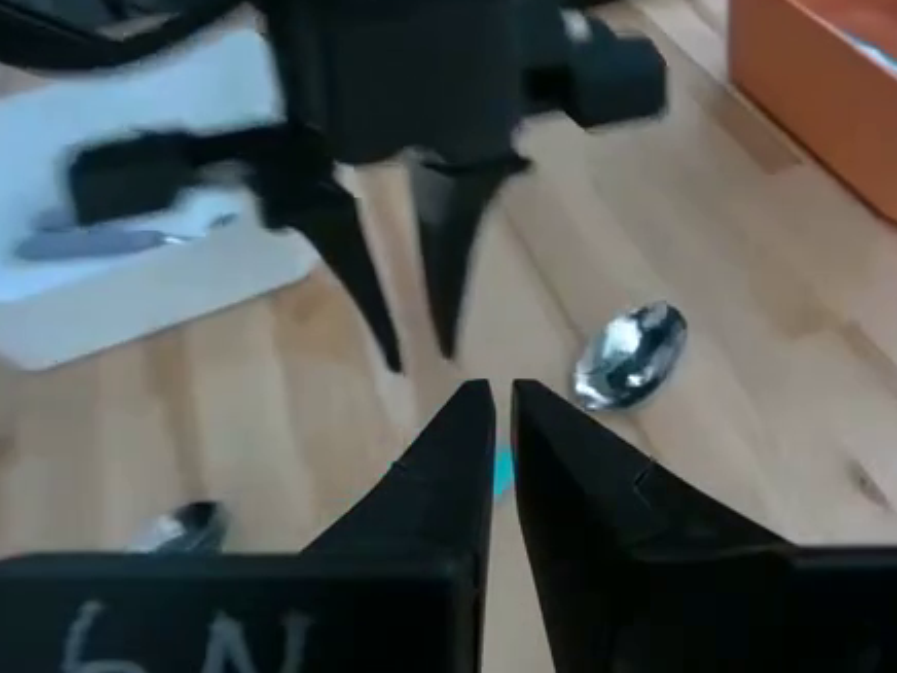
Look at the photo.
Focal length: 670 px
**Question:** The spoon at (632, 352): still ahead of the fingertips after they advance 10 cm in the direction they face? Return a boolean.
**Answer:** true

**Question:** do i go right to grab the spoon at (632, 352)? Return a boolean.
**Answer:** true

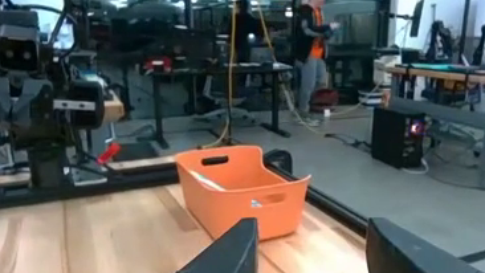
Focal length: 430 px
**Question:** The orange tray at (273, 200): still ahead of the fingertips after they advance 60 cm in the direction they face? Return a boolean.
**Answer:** false

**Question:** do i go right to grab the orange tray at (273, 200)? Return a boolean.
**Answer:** false

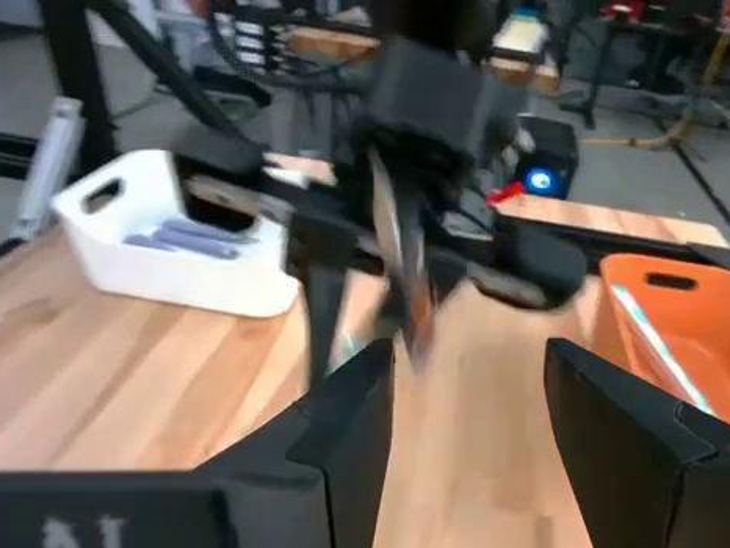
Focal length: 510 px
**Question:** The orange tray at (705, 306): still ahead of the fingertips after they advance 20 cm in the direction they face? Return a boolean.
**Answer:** true

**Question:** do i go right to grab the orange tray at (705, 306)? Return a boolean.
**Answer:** true

